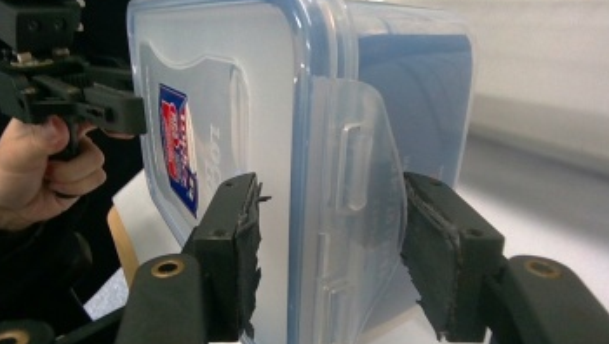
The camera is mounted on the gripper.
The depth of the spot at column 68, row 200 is 30.9 cm.
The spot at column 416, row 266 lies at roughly 9.0 cm from the camera.
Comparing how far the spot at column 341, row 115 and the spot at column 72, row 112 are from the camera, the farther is the spot at column 72, row 112.
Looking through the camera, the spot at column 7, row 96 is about 23.1 cm away.
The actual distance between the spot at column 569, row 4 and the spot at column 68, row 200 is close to 41.9 cm.
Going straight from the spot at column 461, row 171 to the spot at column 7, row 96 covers 29.5 cm.
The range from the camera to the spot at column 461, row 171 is 25.6 cm.
